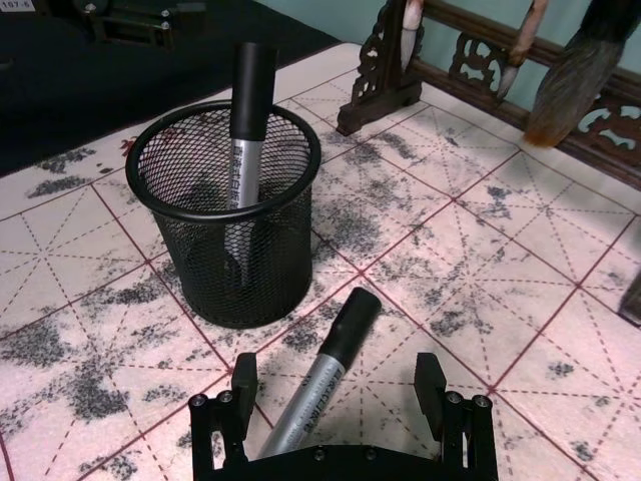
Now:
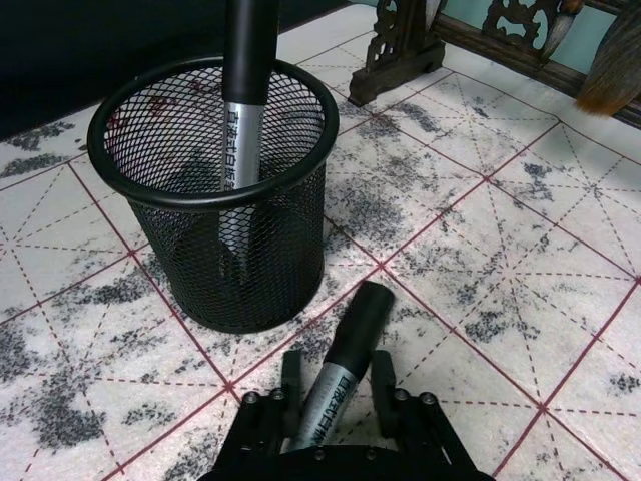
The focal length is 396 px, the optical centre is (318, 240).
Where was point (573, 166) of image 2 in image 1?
[530, 189]
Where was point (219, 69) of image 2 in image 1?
[227, 111]
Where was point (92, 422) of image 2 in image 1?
[118, 399]
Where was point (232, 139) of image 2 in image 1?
[237, 168]
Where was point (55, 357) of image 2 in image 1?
[85, 347]
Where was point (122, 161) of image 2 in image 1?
[150, 184]
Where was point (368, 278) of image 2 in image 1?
[350, 283]
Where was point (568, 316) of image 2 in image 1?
[517, 315]
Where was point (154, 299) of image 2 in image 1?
[168, 300]
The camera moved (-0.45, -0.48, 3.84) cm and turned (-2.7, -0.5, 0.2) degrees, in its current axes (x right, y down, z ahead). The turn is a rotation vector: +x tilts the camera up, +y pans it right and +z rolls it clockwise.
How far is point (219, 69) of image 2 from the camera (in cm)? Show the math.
Match in image 1: (227, 111)
Lens distortion: small
Corrected for the turn = (227, 111) rotated by (2.7, 0.5, -0.2) degrees = (229, 91)
Parallax in y = 91 - 69 = 22 px
Pixels from centre = 91 - 240 = -149 px
Depth = (focal length * move down - pixels from centre * move ahead) / parallax = (396 * (-0.48) - (-149) * 3.84) / 22 = (-190.08 - (-572.16)) / 22 = 382.08 / 22 = 17.4 cm
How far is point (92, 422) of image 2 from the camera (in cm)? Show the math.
Match in image 1: (118, 399)
Lens distortion: small
Corrected for the turn = (118, 399) rotated by (2.7, 0.5, -0.2) degrees = (126, 378)
Parallax in y = 378 - 422 = -44 px
Pixels from centre = 378 - 240 = 138 px
Depth = (focal length * move down - pixels from centre * move ahead) / parallax = (396 * (-0.48) - 138 * 3.84) / (-44) = (-190.08 - 529.92) / (-44) = -720 / (-44) = 16.4 cm
